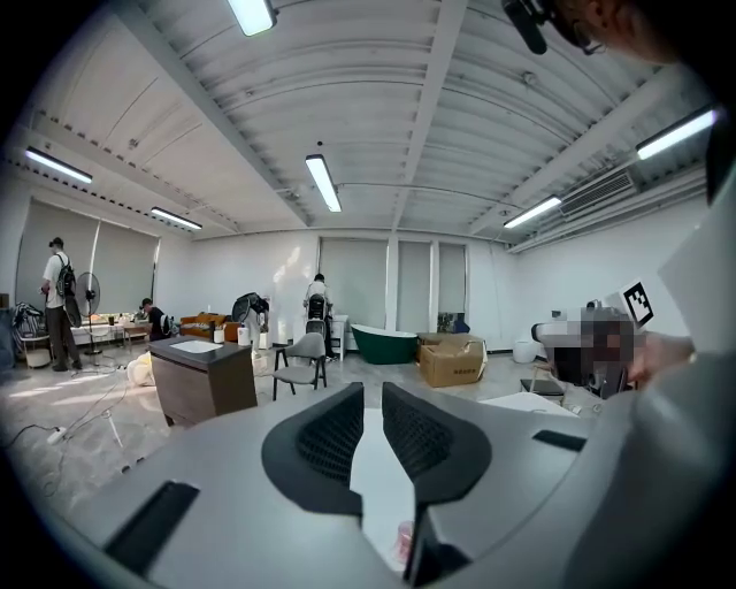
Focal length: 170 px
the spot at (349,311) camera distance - 393 cm
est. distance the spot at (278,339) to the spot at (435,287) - 384 cm
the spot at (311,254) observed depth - 382 cm
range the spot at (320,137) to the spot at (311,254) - 259 cm
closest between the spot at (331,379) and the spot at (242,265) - The spot at (331,379)
